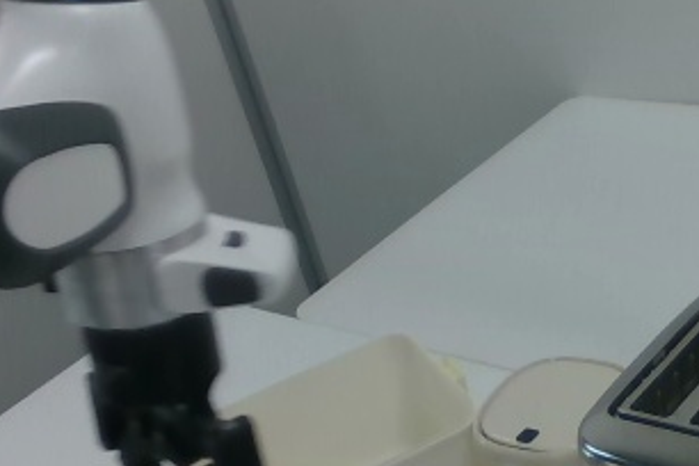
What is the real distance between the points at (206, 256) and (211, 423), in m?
0.104
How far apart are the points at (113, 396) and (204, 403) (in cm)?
5.2
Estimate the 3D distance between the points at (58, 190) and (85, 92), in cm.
5.9
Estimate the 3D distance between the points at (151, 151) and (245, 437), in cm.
17.5
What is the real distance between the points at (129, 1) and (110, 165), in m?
0.092
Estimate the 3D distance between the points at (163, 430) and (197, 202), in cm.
14.1
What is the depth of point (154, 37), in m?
0.738
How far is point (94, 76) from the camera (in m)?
0.708
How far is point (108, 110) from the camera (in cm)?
71.4
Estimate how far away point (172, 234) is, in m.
0.767
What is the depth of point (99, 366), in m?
0.805
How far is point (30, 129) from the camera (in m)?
0.669
